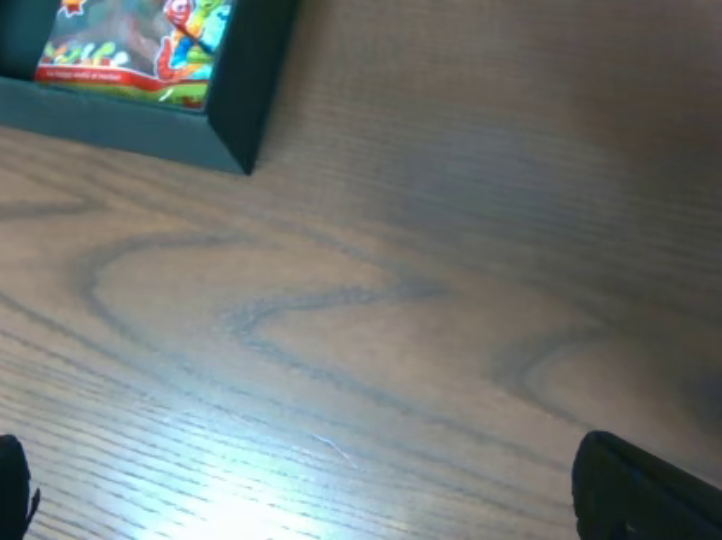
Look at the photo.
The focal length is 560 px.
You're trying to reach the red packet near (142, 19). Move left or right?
Left, as far as I can tell.

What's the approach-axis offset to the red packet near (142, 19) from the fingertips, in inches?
I'd say 10.8 in.

